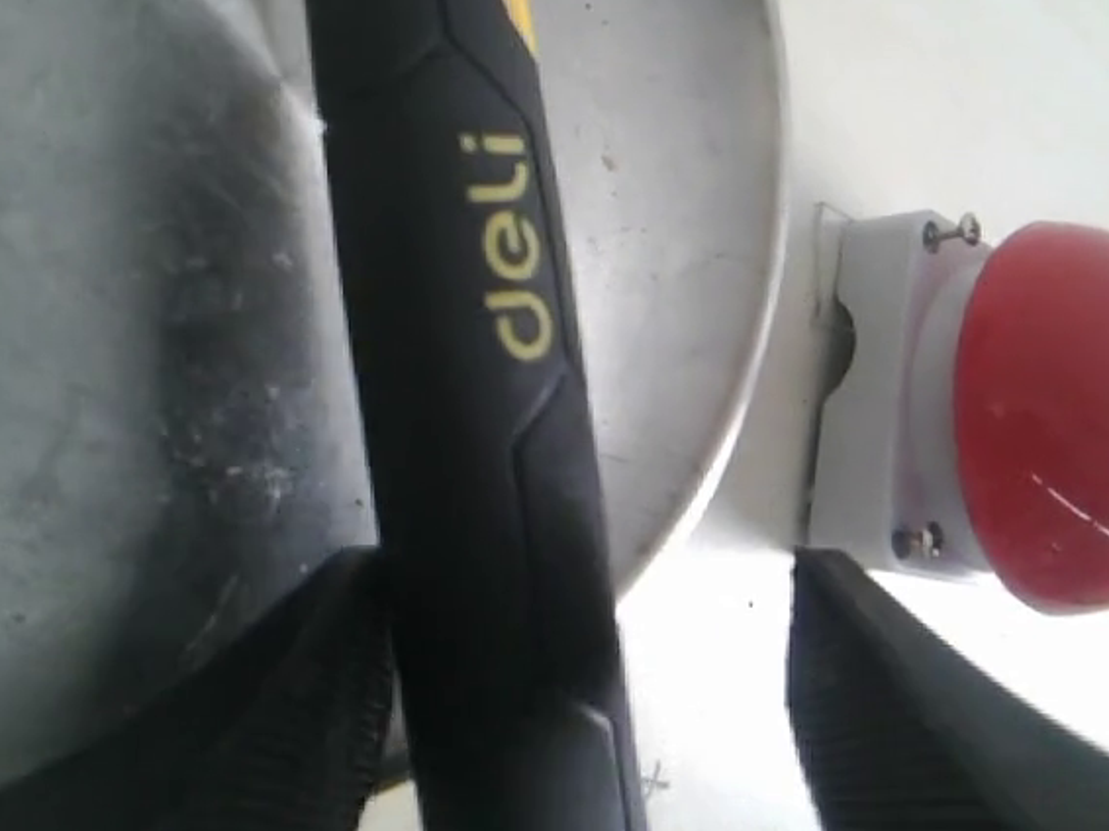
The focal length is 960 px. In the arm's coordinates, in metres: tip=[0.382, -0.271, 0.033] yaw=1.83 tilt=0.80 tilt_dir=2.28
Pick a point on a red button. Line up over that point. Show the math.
Red button: at (1088, 365)
Where the gripper would land: (400, 550)
Offset right in the image ≈ 0.125 m
Offset up in the image ≈ 0.028 m
Image right, in the arm's axes = (cos(yaw), sin(yaw)) = (cos(1.83), sin(1.83)) = (-0.256, 0.967)
Image up, in the arm's axes = (-sin(yaw), cos(yaw)) = (-0.967, -0.256)
Move = offset right * image right + offset up * image up = 0.125 * (-0.256, 0.967) + 0.028 * (-0.967, -0.256) = (-0.059, 0.114) m
New position = tip + move = (0.382, -0.271) + (-0.059, 0.114) = (0.323, -0.157) m
Distance to move = sqrt((-0.059)^2 + 0.114^2) = 0.128 m
Already lined up (within 0.02 m)? 0.128 >= 0.02, so no
